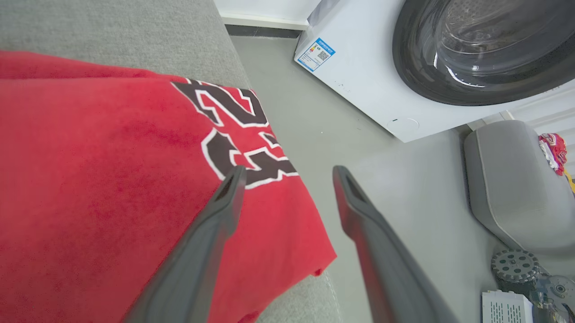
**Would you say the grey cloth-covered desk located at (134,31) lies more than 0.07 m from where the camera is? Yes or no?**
yes

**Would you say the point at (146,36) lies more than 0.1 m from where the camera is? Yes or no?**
yes

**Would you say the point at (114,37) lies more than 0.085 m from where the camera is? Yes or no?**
yes

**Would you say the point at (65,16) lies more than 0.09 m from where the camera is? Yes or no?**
yes

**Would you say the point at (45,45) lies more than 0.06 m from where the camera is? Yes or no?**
yes

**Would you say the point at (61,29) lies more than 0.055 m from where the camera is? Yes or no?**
yes

